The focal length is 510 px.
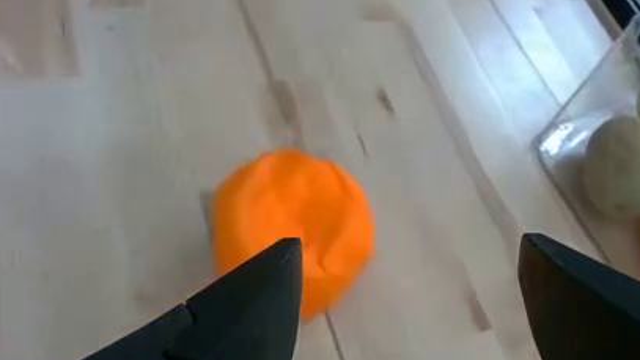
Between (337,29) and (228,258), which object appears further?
(337,29)

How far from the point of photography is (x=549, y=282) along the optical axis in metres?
0.088

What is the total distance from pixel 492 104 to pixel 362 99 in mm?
100

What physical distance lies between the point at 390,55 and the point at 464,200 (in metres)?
0.115

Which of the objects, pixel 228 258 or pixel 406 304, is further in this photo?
pixel 406 304

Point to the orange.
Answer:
(293, 231)

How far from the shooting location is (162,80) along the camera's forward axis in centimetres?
29.6

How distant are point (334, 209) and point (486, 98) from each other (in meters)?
0.192

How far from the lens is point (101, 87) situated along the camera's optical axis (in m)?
0.284

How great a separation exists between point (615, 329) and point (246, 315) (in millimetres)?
52

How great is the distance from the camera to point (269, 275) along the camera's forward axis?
85 mm

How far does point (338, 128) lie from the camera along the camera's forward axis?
12.23 inches

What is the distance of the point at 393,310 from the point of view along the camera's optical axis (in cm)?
26.3

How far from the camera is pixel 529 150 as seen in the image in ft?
1.124

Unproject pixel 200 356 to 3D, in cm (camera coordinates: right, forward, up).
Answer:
(-1.4, 6.2, -2.1)

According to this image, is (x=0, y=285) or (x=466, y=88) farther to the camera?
(x=466, y=88)

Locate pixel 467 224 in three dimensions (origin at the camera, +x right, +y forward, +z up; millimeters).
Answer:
(89, 301, -26)

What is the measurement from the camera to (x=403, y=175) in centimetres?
30.6
